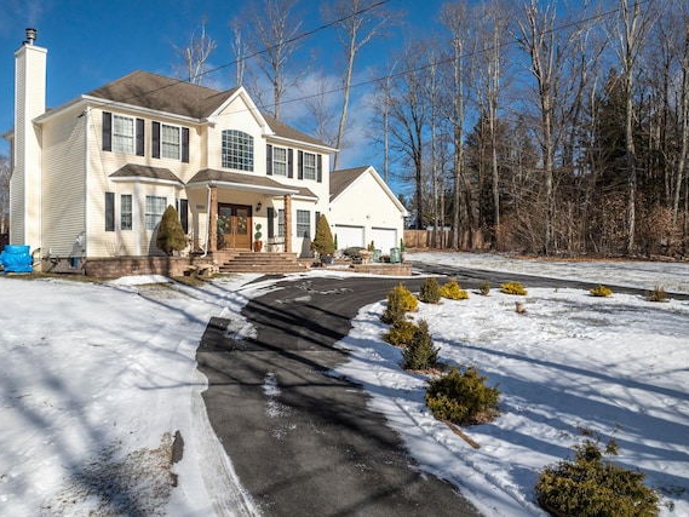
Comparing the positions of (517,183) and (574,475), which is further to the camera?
(517,183)

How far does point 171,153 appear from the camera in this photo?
17.4 m

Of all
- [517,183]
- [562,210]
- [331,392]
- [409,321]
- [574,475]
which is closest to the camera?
[574,475]

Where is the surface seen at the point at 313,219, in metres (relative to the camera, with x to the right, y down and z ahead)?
(-1.52, -1.88, 21.55)

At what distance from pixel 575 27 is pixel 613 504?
33.0 meters

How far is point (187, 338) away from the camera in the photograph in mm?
7652

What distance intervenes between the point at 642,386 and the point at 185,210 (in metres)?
15.8

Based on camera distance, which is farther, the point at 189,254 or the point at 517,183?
the point at 517,183

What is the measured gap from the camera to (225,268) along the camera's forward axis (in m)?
16.4

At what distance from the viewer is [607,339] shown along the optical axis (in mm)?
7443

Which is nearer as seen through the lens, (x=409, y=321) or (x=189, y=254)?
(x=409, y=321)

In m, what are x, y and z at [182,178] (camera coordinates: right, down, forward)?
(-6.36, -3.14, 17.51)

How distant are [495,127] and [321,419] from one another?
36.7 meters

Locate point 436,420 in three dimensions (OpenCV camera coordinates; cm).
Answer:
(99, 173, 471)

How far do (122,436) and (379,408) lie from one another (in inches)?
102

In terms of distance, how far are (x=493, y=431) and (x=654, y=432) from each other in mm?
1614

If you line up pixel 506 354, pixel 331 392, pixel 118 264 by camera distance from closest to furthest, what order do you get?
pixel 331 392, pixel 506 354, pixel 118 264

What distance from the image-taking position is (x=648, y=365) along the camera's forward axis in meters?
6.20

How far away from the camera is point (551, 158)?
2742 centimetres

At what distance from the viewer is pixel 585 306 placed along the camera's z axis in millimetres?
10823

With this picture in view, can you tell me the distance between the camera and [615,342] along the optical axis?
7286 mm

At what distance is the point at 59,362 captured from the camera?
234 inches

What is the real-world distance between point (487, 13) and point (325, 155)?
20.1 meters
